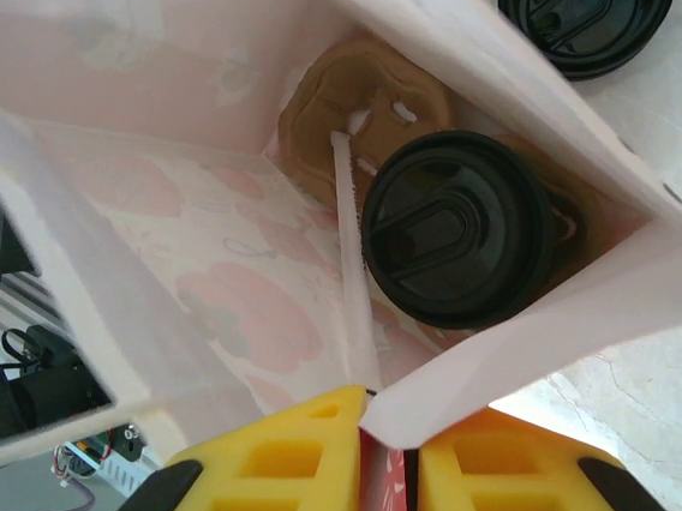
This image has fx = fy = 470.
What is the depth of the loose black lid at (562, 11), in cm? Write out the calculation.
Real span ≈ 8.6 cm
Edges: (502, 11), (666, 11)
Span in the image = 666 − 502 = 164 px
Distance = focal length × real span / span in the image = 470 × 8.6 / 164 = 24.6 cm
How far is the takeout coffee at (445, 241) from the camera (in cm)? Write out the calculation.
Real span ≈ 8.4 cm
Edges: (385, 293), (530, 169)
Span in the image = √((530 − 385)² + (293 − 169)²) = 191 px
Distance = focal length × real span / span in the image = 470 × 8.4 / 191 = 20.7 cm
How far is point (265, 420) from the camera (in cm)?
7.4
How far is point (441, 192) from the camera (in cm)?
20.7
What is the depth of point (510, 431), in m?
0.07
